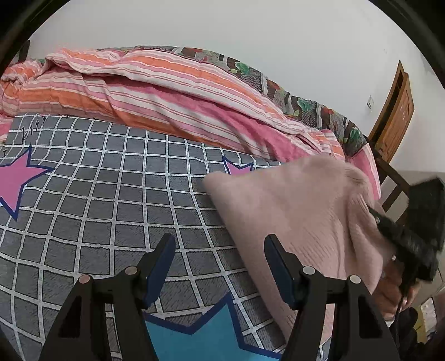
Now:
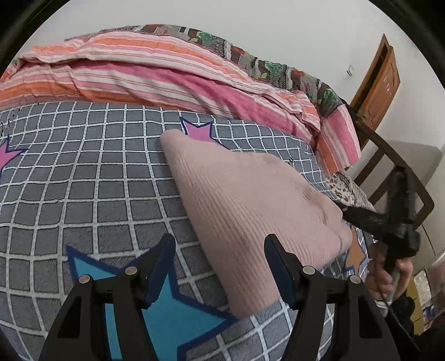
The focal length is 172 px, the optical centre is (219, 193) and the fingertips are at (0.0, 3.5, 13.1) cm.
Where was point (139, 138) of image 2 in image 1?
[183, 176]
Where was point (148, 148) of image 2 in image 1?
[193, 189]
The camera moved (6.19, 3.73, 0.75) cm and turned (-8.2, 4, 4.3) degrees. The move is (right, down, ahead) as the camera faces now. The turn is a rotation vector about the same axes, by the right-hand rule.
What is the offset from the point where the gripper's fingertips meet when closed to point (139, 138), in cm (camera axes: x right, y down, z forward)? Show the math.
In image 1: (183, 176)
Lens distortion: too large to triangulate
Depth ≈ 29.1 cm
Right of the camera ≈ -15.4 cm
Down from the camera ≈ -10.6 cm
Offset = (right, down, depth) - fingertips = (-15.4, -10.6, 29.1) - (0.0, 3.5, 13.1) = (-15.4, -14.1, 16.0) cm
Is that point where the fingertips would close? no
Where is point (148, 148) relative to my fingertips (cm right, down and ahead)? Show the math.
In image 1: (193, 189)
Lens distortion: too large to triangulate
Depth ≈ 28.9 cm
Right of the camera ≈ -13.1 cm
Down from the camera ≈ -8.3 cm
Offset = (right, down, depth) - fingertips = (-13.1, -8.3, 28.9) - (0.0, 3.5, 13.1) = (-13.1, -11.8, 15.8) cm
Is that point where the fingertips would close? no
